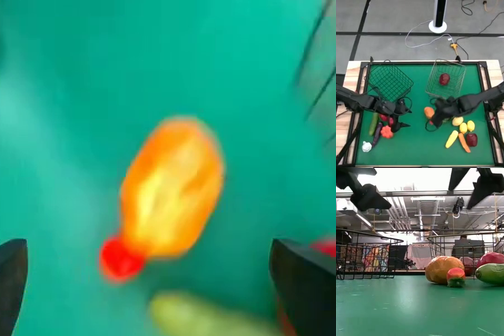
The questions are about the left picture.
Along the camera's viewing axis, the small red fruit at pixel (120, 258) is 9.8 in out.
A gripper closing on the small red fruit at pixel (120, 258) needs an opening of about 1.2 in.
